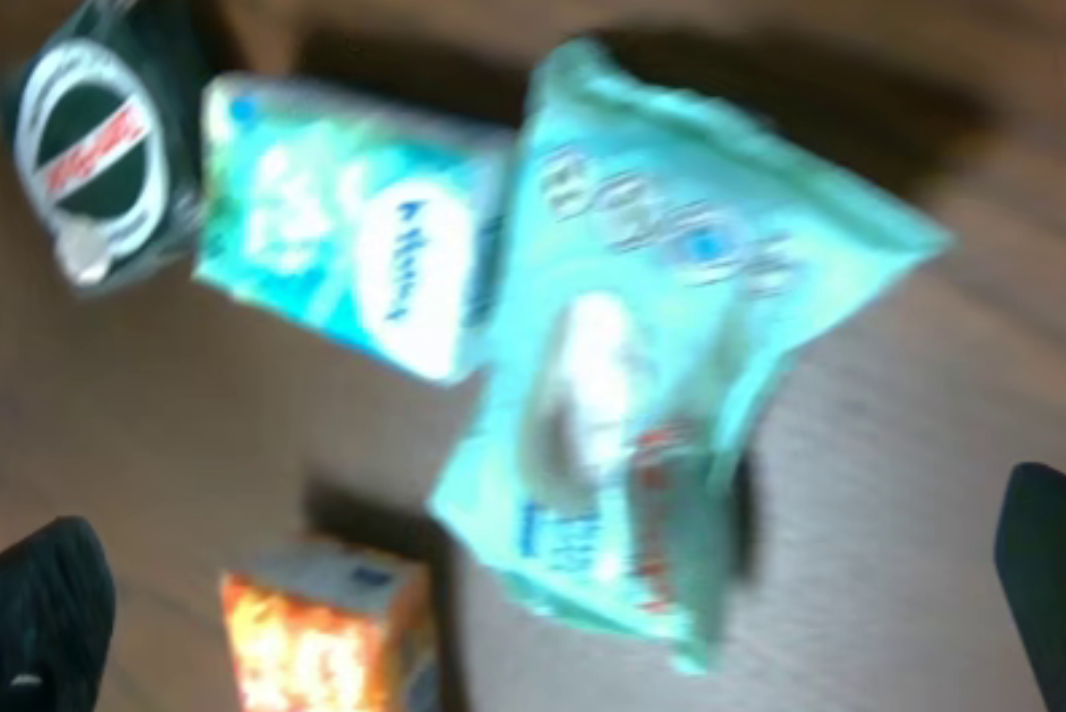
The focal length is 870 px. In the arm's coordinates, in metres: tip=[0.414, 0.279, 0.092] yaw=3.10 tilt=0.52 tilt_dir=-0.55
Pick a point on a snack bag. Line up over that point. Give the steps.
Snack bag: pixel (328, 605)
Going straight down, the gripper lands at: (704, 376)
Gap right in the picture ≈ -0.093 m
Gap up in the picture ≈ -0.076 m
Picture right, in the arm's axes = (cos(yaw), sin(yaw)) = (cos(3.10), sin(3.10)) = (-0.999, 0.042)
Picture up, in the arm's axes = (-sin(yaw), cos(yaw)) = (-0.042, -0.999)
Move = gap right · picture right + gap up · picture up = -0.093 · (-0.999, 0.042) + (-0.076) · (-0.042, -0.999) = (0.096, 0.072) m
Target = tip + move = (0.414, 0.279) + (0.096, 0.072) = (0.510, 0.351) m
Length of the move = √(0.096² + 0.072²) = 0.120 m
Lined up before moving (within 0.02 m)? 0.120 ≥ 0.02, so no
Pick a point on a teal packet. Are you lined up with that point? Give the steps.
Teal packet: pixel (699, 243)
Going straight down, the gripper lands at: (704, 376)
Gap right in the picture ≈ 0.000 m
Gap up in the picture ≈ 0.025 m
Picture right, in the arm's axes = (cos(yaw), sin(yaw)) = (cos(3.10), sin(3.10)) = (-0.999, 0.042)
Picture up, in the arm's axes = (-sin(yaw), cos(yaw)) = (-0.042, -0.999)
Move = gap right · picture right + gap up · picture up = 0.000 · (-0.999, 0.042) + 0.025 · (-0.042, -0.999) = (-0.001, -0.025) m
Target = tip + move = (0.414, 0.279) + (-0.001, -0.025) = (0.413, 0.254) m
Length of the move = √((-0.001)² + (-0.025)²) = 0.025 m
Lined up (within 0.02 m)? 0.025 ≥ 0.02, so no
